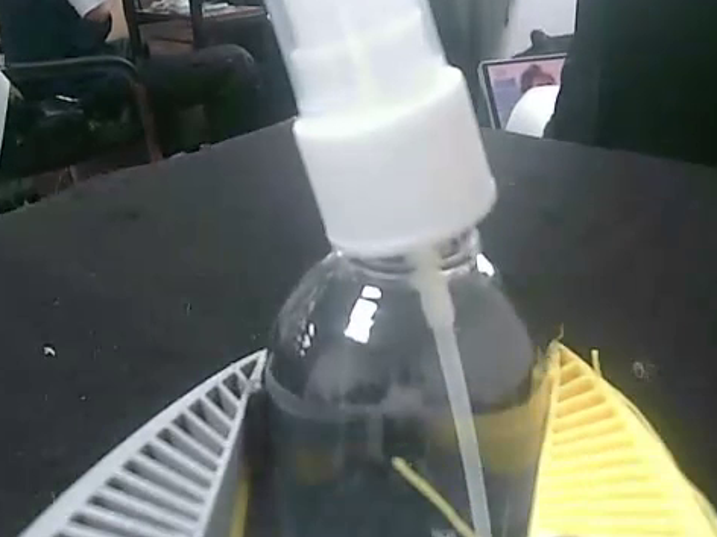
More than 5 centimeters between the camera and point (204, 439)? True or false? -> true
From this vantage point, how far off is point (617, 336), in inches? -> 10.4 inches, roughly.
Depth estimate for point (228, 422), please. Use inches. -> Approximately 4.1 inches.
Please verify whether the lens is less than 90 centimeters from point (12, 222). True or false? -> true
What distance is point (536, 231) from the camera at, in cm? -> The camera is 34.3 centimeters from point (536, 231).
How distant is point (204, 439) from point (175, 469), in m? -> I get 0.007 meters.
